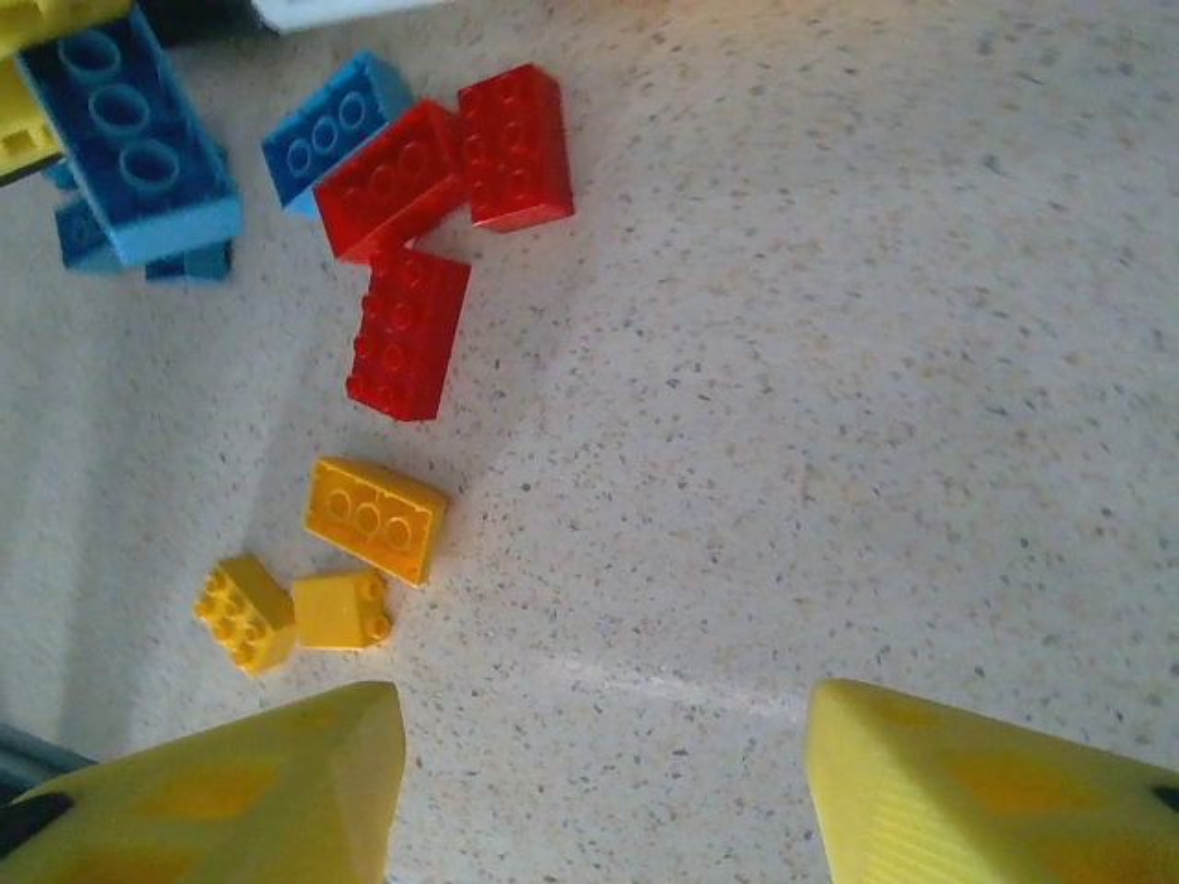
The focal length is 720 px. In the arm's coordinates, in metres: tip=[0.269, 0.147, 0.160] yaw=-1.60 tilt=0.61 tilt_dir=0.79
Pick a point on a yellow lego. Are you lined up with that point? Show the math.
Yellow lego: at (382, 516)
Where the gripper would land, going straight down: (816, 533)
Gap right in the image ~ -0.162 m
Gap up in the image ~ -0.002 m
Image right, in the arm's axes = (cos(yaw), sin(yaw)) = (cos(-1.60), sin(-1.60)) = (-0.029, -1.000)
Image up, in the arm's axes = (-sin(yaw), cos(yaw)) = (1.000, -0.029)
Move = gap right * image right + gap up * image up = -0.162 * (-0.029, -1.000) + (-0.002) * (1.000, -0.029) = (0.003, 0.162) m
Target = tip + move = (0.269, 0.147) + (0.003, 0.162) = (0.272, 0.309) m
Distance to move = sqrt(0.003**2 + 0.162**2) = 0.162 m
Lined up (within 0.02 m)? 0.162 >= 0.02, so no
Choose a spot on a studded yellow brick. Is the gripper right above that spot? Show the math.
Studded yellow brick: at (247, 612)
Where the gripper would land, going straight down: (816, 533)
Gap right in the image ~ -0.247 m
Gap up in the image ~ -0.051 m
Image right, in the arm's axes = (cos(yaw), sin(yaw)) = (cos(-1.60), sin(-1.60)) = (-0.029, -1.000)
Image up, in the arm's axes = (-sin(yaw), cos(yaw)) = (1.000, -0.029)
Move = gap right * image right + gap up * image up = -0.247 * (-0.029, -1.000) + (-0.051) * (1.000, -0.029) = (-0.044, 0.248) m
Target = tip + move = (0.269, 0.147) + (-0.044, 0.248) = (0.225, 0.395) m
Distance to move = sqrt((-0.044)**2 + 0.248**2) = 0.252 m
Lined up (within 0.02 m)? 0.252 >= 0.02, so no
